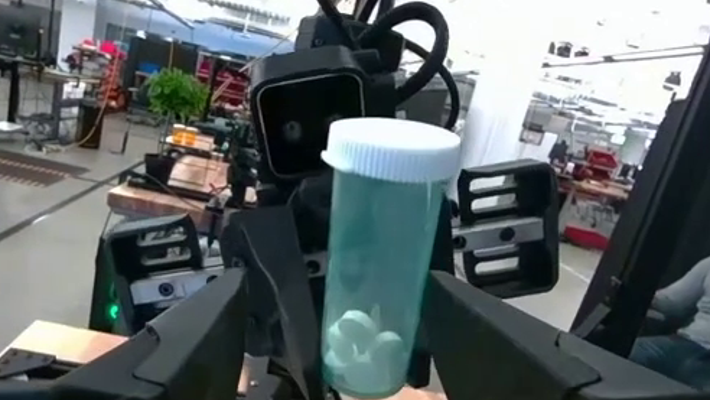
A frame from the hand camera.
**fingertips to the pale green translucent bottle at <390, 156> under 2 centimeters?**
no

